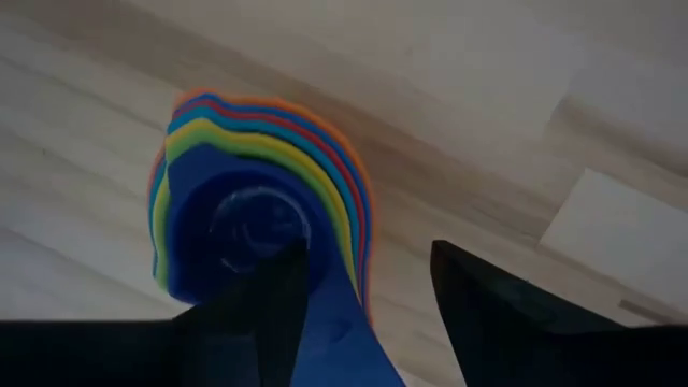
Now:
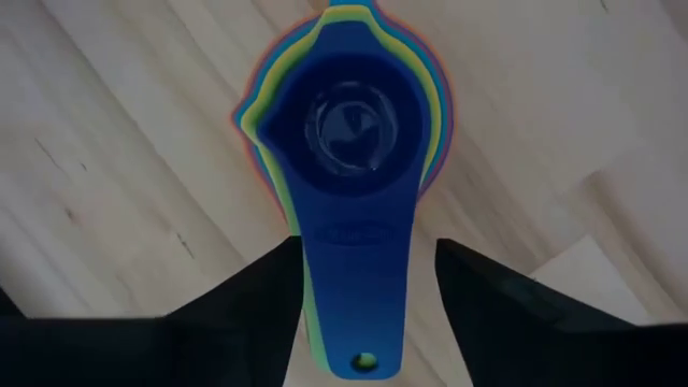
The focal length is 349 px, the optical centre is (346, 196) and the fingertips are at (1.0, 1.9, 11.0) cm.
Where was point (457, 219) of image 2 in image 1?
[440, 221]
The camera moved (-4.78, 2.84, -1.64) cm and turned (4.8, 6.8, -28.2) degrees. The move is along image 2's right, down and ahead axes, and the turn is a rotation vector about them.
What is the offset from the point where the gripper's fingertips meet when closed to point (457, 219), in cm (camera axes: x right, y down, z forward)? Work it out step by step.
Same point in image 1: (440, 221)
Lens distortion: small
Without the rotation = (440, 221) rotated by (-4.8, -6.8, 28.2) degrees = (370, 280)
Disparity in x = 370 − 457 = -87 px
Pixels from centre = 370 − 346 = 24 px
Depth = (focal length × move right − pixels from centre × move ahead) ÷ disparity = (349 × (-4.78) − 24 × (-1.64)) ÷ (-87) = (-1668.22 − (-39.36)) ÷ (-87) = -1628.86 ÷ (-87) = 18.7 cm
Right of the camera = (x − centre x) × depth ÷ focal length = (457 − 346) × 18.7 ÷ 349 = 5.9 cm
Down from the camera = (y − centre y) × depth ÷ focal length = (219 − 196) × 18.7 ÷ 349 = 1.2 cm
From the fingertips = (right, down, depth) − fingertips = (5.9, 1.2, 18.7) − (1.0, 1.9, 11.0) = (4.9, -0.7, 7.7) cm
Between the fingers? no
